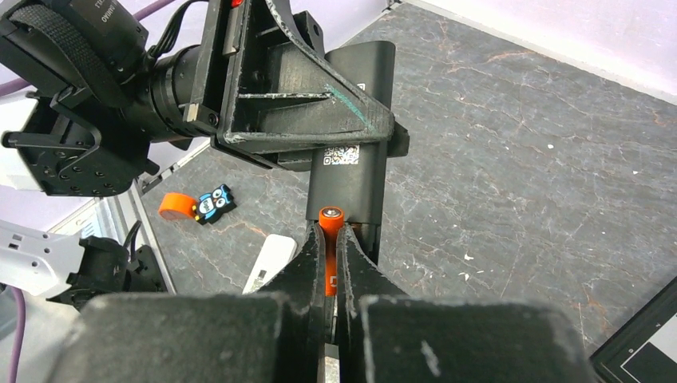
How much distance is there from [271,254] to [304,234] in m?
0.057

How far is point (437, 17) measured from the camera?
2.300 ft

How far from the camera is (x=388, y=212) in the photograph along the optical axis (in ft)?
1.630

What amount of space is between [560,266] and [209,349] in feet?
1.506

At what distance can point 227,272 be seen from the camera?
52.4 cm

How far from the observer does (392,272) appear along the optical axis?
449mm

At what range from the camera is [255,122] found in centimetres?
18.1

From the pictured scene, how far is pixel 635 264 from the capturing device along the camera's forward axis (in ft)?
1.228

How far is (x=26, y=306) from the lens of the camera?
0.605 meters

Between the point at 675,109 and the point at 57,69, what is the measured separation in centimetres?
66.2

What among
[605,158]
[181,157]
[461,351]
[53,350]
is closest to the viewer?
[461,351]

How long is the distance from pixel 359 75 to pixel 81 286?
1.384 feet

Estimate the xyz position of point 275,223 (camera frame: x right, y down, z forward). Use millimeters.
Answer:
(-96, 48, 546)

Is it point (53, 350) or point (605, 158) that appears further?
point (53, 350)

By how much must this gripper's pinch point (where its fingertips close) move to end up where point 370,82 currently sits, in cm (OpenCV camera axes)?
(1.7, -6.9, 1.5)

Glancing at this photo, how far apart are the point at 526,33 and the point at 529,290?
45.0 cm

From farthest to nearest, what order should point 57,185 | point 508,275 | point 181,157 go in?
point 181,157
point 508,275
point 57,185

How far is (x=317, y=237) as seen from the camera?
126 mm

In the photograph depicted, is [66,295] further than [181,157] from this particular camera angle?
No

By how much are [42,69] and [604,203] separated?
551 millimetres

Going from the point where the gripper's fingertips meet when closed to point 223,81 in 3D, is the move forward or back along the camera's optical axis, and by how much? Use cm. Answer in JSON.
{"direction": "forward", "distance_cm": 3.9}

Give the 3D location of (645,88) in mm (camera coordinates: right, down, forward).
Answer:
(435, -147, 482)

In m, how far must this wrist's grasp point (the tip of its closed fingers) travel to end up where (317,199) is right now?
0.023

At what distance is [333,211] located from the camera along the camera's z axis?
145mm

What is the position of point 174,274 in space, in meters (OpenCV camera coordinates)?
(-0.261, 0.131, 0.552)

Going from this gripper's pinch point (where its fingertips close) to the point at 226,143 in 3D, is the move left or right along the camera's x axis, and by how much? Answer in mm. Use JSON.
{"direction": "left", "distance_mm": 54}

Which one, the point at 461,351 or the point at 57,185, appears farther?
the point at 57,185
